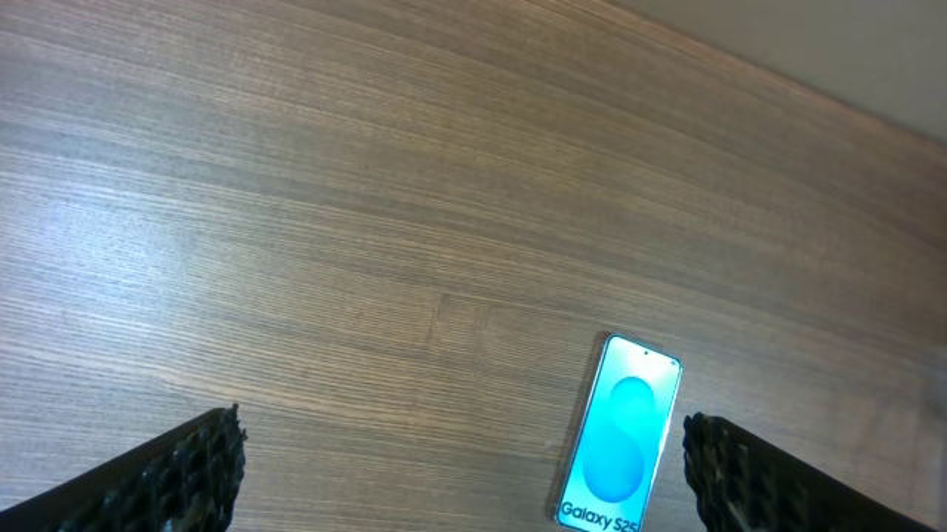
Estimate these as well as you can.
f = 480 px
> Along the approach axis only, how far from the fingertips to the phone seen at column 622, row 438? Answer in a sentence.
Ignoring sideways offset, the phone seen at column 622, row 438 is ahead of the fingertips along the gripper's pointing direction by 199 millimeters.
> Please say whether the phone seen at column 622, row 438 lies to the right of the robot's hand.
Yes.
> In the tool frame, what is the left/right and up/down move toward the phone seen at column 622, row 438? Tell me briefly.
You'd move 113 millimeters to the right and 204 millimeters down.
